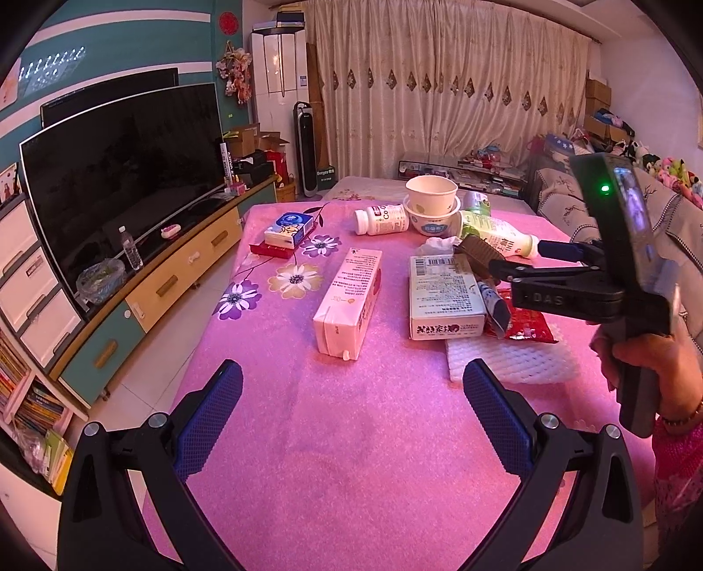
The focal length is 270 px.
From this photo, how wide is the white bottle at [374, 221] in m? Number only.

0.046

Estimate the true distance between the small white carton at [447, 308] and the white bottle at [374, 221]. In m, please. Number only.

0.214

